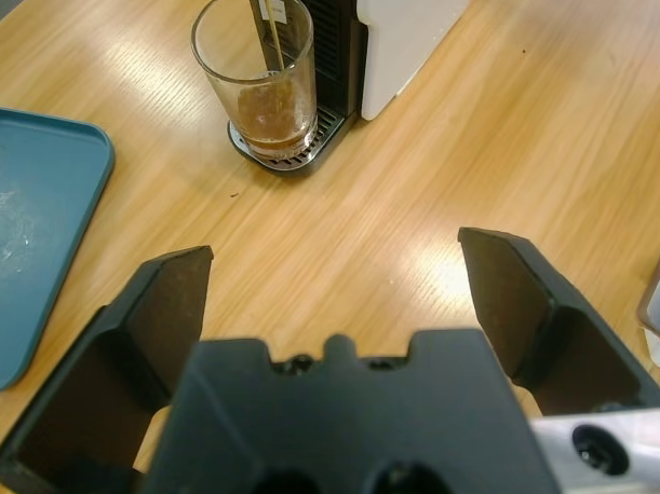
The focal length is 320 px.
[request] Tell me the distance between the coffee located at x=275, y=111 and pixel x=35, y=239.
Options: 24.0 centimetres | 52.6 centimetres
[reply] 24.0 centimetres
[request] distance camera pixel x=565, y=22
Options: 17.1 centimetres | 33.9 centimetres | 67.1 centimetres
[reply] 33.9 centimetres
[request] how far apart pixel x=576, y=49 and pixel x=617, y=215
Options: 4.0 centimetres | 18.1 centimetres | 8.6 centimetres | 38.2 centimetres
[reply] 18.1 centimetres
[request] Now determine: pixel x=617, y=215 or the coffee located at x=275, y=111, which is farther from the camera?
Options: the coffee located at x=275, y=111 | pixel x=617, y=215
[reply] pixel x=617, y=215
